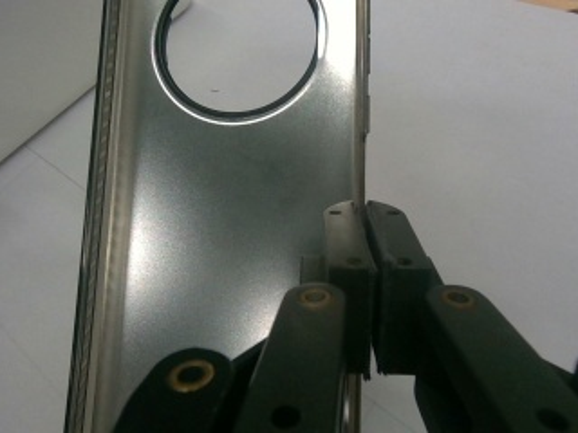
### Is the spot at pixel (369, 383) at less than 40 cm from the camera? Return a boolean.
True

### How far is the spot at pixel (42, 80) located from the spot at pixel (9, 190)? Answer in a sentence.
The real-world distance between the spot at pixel (42, 80) and the spot at pixel (9, 190) is approximately 8.7 cm.

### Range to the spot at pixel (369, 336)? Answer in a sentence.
Measured from the camera, the spot at pixel (369, 336) is 7.6 cm away.

